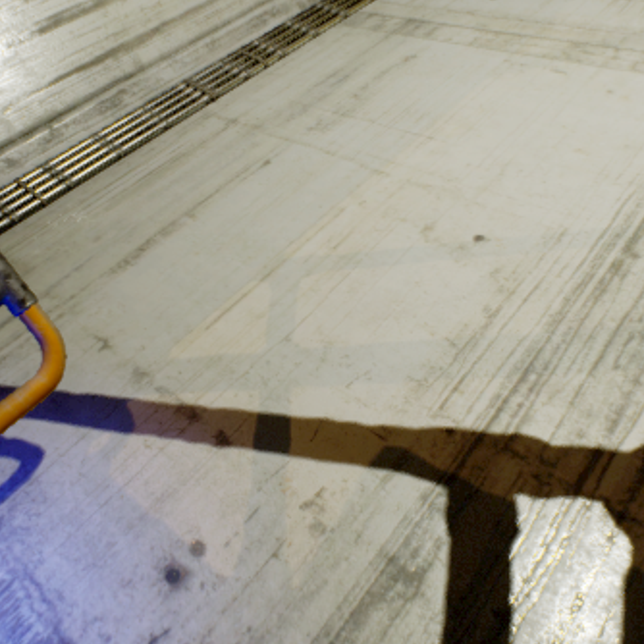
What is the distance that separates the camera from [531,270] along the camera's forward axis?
276 centimetres

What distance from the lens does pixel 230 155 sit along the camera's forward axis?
3751mm

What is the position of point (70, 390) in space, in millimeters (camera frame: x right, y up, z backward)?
(-1082, -280, -2610)

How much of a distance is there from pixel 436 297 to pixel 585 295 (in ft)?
1.95

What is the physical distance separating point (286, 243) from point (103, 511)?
59.2 inches

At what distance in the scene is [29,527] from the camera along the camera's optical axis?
2207mm

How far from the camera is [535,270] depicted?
9.05 feet

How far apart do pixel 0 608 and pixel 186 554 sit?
0.61 m

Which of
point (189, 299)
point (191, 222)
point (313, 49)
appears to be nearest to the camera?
point (189, 299)

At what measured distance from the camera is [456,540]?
202 centimetres

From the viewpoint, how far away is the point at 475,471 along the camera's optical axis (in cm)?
217

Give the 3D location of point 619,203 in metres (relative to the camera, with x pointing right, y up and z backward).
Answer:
(1.40, 0.58, -2.99)

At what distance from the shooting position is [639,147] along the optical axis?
10.7 feet

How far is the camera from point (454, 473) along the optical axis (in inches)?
85.5

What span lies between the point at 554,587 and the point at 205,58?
4.16 m

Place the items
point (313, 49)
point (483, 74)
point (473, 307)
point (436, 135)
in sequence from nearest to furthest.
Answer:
1. point (473, 307)
2. point (436, 135)
3. point (483, 74)
4. point (313, 49)

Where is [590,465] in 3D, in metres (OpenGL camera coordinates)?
(0.87, -0.45, -2.14)

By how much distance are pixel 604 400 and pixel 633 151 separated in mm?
1634

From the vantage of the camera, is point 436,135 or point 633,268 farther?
point 436,135

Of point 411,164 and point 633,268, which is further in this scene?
point 411,164

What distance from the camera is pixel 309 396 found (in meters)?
2.45

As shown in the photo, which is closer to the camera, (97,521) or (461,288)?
(97,521)

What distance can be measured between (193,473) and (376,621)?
2.61 feet
